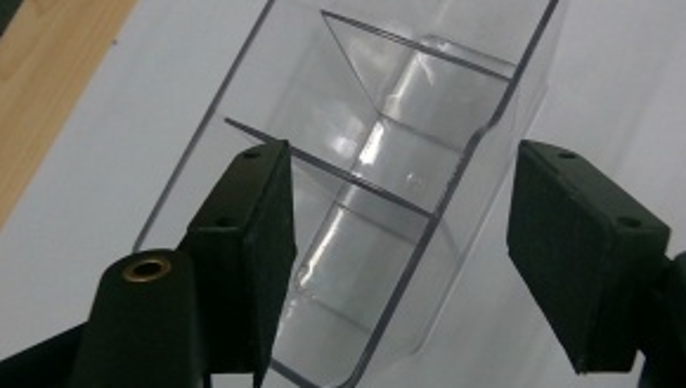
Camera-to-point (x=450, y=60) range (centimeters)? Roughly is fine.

Its depth is about 23 centimetres.

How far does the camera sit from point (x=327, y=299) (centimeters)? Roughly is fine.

22 centimetres.

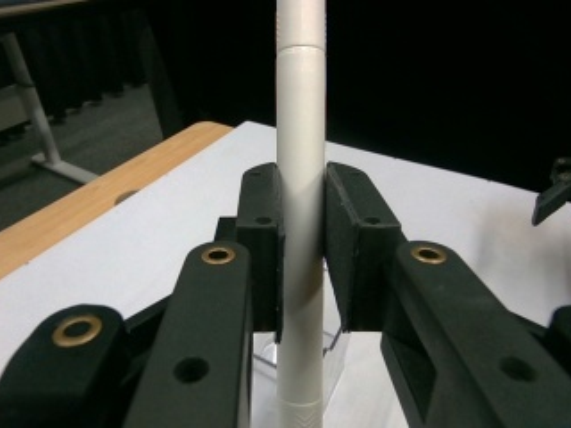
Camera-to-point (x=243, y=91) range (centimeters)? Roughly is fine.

Its depth is about 97 centimetres.

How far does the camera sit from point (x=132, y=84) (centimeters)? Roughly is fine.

263 centimetres.

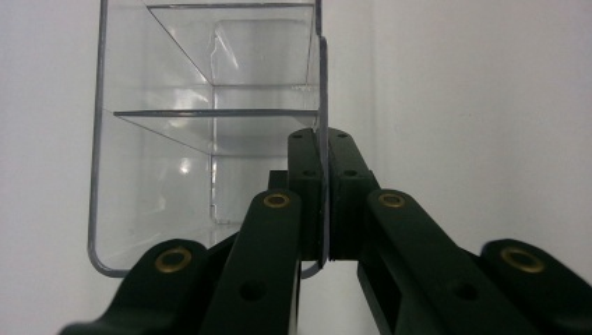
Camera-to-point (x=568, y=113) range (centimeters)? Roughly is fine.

Its depth is about 18 centimetres.

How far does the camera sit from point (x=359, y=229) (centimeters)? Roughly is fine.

8 centimetres.

